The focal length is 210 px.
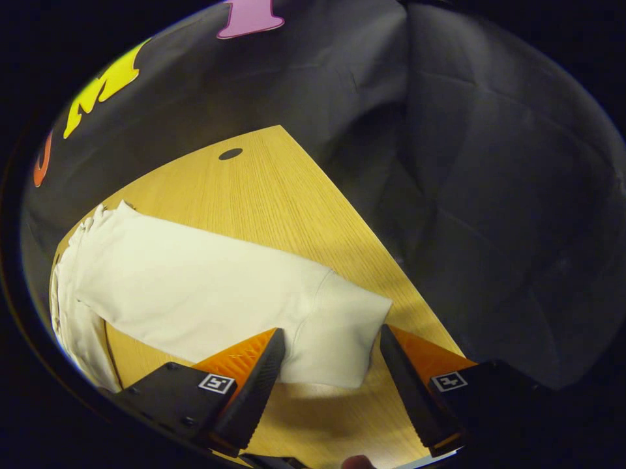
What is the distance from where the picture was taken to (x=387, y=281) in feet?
0.663

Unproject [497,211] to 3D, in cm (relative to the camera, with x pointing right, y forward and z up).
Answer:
(45.5, 37.2, 7.1)

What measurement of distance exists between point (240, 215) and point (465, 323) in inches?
28.64

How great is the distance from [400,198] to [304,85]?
498 millimetres

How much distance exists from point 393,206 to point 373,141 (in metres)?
0.271

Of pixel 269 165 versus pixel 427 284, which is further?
pixel 427 284

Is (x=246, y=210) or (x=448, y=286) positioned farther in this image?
(x=448, y=286)

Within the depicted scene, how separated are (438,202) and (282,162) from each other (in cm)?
44.1

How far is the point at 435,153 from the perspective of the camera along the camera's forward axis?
463mm

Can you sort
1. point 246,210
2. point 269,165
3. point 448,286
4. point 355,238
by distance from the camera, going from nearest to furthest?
point 355,238, point 246,210, point 269,165, point 448,286

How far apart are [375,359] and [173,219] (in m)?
0.406

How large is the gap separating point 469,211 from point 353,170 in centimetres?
39.1

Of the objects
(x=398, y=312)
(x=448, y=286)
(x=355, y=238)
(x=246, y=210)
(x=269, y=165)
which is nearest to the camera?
(x=398, y=312)

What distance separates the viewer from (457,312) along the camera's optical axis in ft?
1.726

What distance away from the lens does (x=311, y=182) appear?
0.344 metres

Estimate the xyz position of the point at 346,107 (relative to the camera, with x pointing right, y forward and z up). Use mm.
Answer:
(76, 444, 373)

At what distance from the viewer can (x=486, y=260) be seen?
41.6cm

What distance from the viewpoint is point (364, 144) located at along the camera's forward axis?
22.34 inches

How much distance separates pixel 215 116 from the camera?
37.3 cm

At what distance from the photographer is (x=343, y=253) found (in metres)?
0.236

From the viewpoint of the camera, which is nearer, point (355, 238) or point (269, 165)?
point (355, 238)

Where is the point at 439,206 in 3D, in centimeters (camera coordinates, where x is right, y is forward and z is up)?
(36.0, 52.1, 9.6)

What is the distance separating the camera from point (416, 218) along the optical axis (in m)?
0.619
